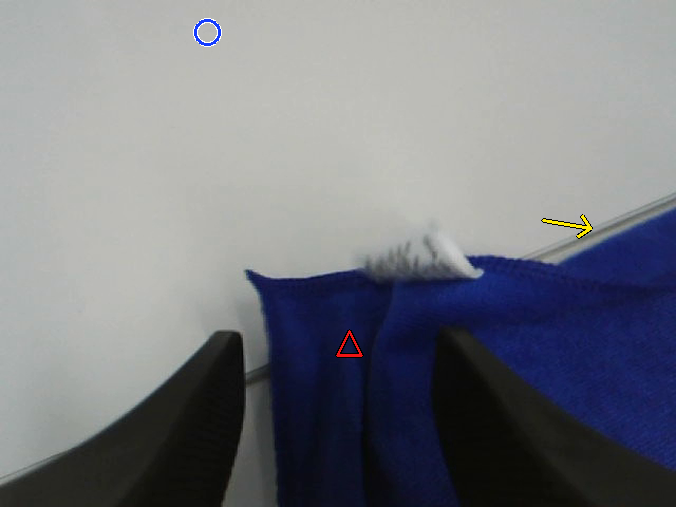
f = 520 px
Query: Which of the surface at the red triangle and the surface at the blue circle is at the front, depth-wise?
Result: That's the surface at the red triangle.
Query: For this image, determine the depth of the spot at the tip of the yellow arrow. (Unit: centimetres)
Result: Its depth is about 20.2 cm.
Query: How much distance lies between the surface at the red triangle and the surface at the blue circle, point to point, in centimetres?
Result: It comes to 20.1 cm.
